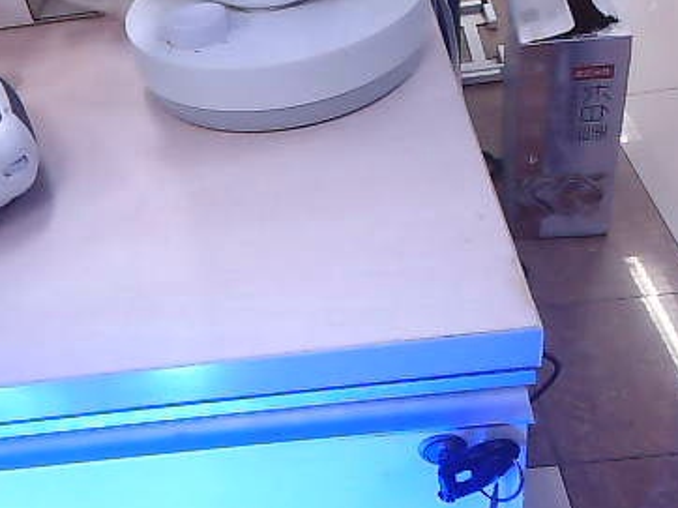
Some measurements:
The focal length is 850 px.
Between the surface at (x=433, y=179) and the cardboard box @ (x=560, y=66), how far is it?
38.8 in
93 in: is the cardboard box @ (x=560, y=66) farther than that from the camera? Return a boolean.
false
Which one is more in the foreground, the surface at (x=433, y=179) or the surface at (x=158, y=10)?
the surface at (x=433, y=179)
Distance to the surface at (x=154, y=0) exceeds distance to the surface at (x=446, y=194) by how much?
4.8 in
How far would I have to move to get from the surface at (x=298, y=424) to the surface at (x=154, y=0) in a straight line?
12.8 in
